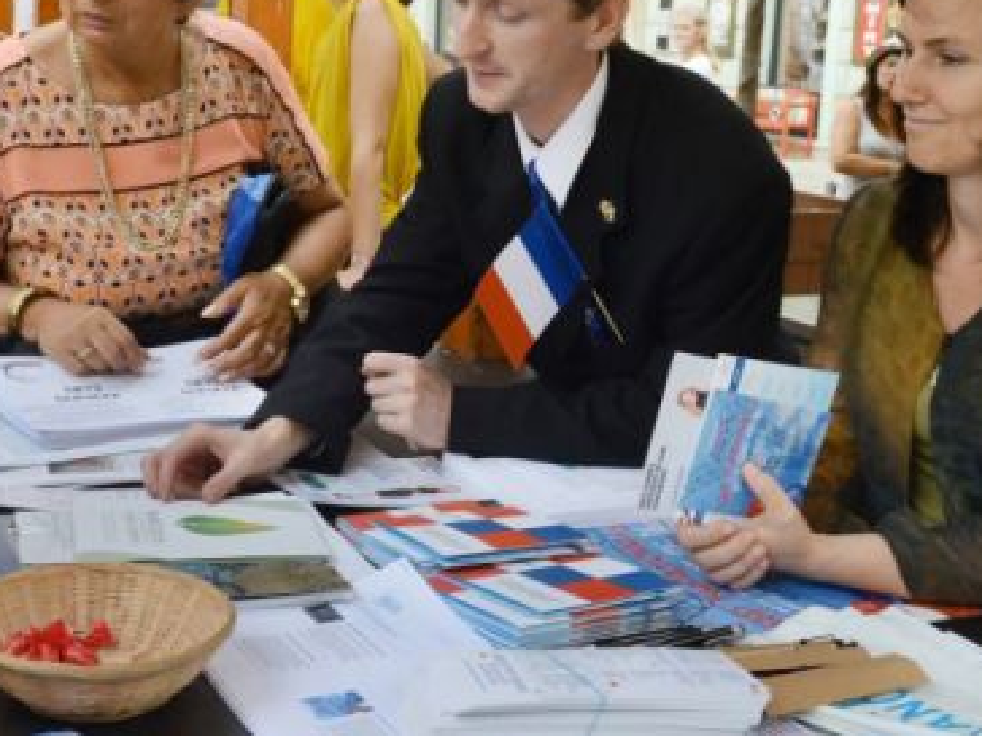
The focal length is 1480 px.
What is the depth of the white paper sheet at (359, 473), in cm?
198.5
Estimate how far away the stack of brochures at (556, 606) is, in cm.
146.7
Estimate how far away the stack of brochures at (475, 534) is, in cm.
170.3
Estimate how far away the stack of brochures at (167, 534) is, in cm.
161.1
